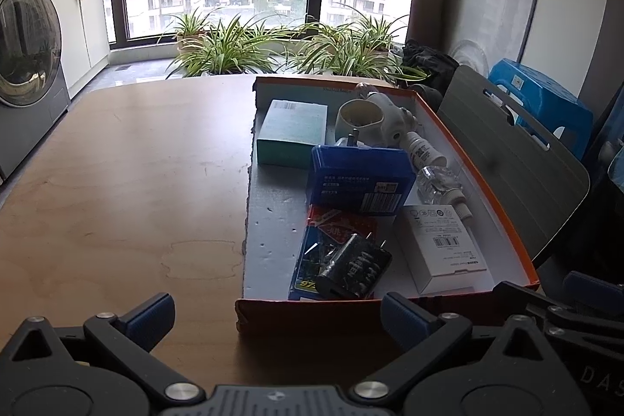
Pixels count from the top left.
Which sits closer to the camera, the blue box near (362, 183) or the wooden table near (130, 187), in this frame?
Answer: The blue box.
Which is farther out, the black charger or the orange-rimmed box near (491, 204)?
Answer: The orange-rimmed box.
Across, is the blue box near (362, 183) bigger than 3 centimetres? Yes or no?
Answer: Yes.
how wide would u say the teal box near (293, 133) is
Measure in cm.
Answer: 6.6 centimetres.
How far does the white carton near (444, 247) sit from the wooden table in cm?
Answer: 29.3 centimetres.
